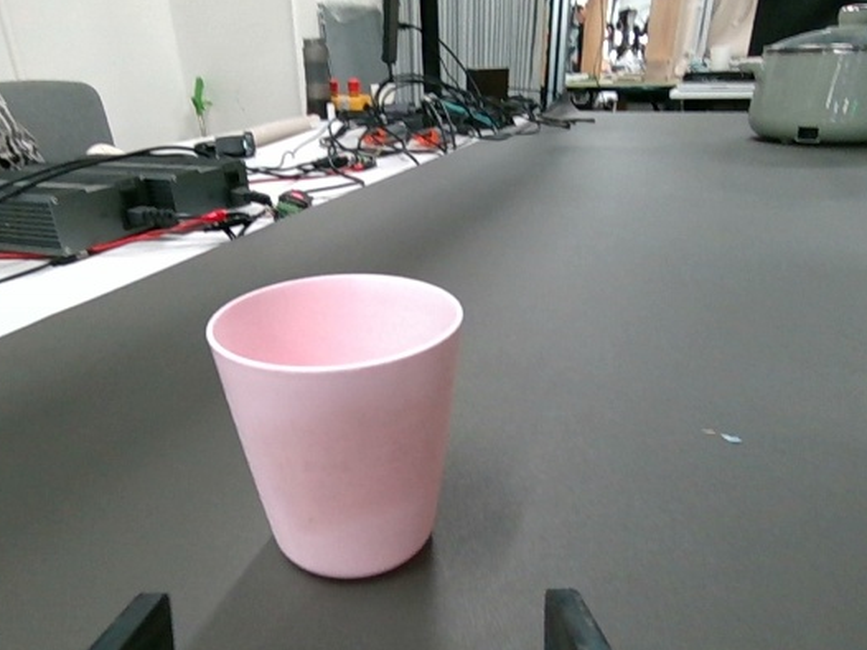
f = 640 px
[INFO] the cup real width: 6.3cm
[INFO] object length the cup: 10.1cm
